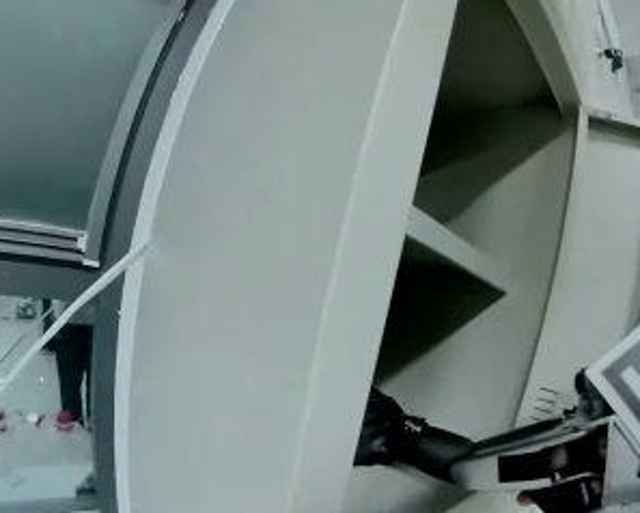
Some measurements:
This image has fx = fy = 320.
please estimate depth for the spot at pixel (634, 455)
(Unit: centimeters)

Roughly 10.4 centimeters

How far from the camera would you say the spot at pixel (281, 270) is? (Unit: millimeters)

Roughly 128 millimeters

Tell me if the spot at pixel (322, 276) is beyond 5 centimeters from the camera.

Yes

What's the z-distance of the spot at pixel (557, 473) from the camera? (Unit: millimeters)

Roughly 136 millimeters

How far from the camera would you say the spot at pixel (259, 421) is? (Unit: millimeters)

Roughly 117 millimeters

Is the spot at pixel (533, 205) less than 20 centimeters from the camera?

No

